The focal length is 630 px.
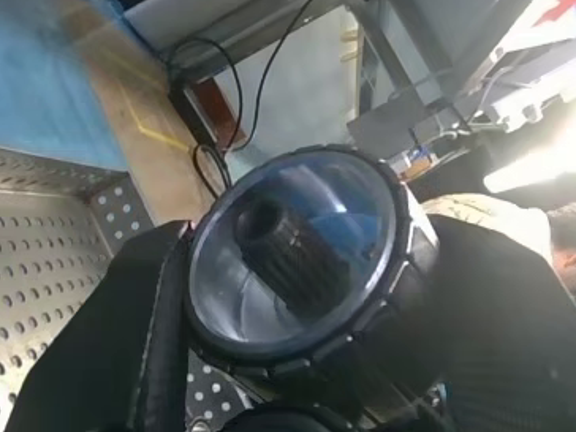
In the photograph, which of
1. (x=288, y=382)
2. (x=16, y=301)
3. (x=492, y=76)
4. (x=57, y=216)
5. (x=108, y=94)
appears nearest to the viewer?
(x=288, y=382)

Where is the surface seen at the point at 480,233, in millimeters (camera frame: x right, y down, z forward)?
(25, 2, 85)

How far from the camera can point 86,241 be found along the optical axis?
41.5 centimetres

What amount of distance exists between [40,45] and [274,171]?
50.1cm

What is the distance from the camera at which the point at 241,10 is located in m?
1.028

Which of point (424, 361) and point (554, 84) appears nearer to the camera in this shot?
point (424, 361)

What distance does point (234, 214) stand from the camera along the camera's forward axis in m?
0.091

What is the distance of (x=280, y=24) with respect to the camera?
3.590 ft

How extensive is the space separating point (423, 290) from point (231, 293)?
1.01 inches

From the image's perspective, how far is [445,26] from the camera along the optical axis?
0.851m

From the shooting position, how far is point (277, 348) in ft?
0.249

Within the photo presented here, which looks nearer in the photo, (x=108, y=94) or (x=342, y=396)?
(x=342, y=396)

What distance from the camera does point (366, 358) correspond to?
0.249ft

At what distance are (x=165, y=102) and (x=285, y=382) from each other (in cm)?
90.1

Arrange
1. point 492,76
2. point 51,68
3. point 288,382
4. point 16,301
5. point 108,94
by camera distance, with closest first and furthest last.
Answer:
1. point 288,382
2. point 16,301
3. point 51,68
4. point 108,94
5. point 492,76

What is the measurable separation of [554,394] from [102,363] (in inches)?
1.81

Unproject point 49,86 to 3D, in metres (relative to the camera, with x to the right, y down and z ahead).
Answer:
(-0.197, -0.107, 0.493)

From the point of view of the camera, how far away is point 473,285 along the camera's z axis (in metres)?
0.079

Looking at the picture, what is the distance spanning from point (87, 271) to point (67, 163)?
73 millimetres

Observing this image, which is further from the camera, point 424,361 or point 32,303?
point 32,303

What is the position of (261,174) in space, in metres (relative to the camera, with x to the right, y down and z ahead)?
(-0.004, -0.006, 0.094)

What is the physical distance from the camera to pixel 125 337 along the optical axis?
6.8 cm
